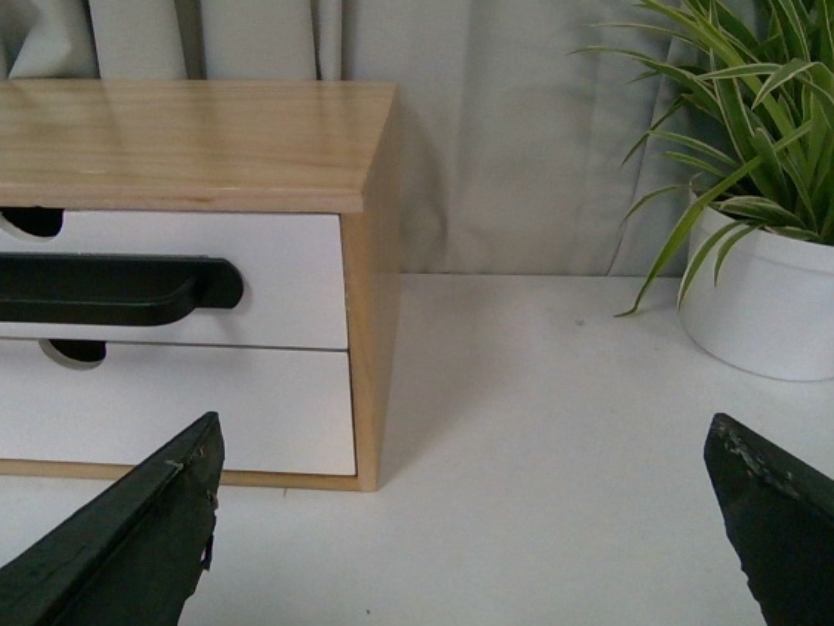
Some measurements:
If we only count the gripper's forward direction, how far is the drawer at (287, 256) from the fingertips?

Close to 18.7 centimetres.

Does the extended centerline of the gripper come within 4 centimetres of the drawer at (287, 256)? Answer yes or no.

No

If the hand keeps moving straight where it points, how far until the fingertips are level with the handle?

Approximately 17.1 centimetres.

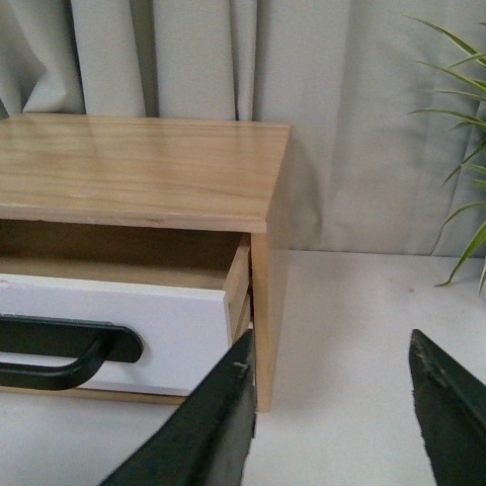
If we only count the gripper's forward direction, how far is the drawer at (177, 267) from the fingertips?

Close to 22.9 centimetres.

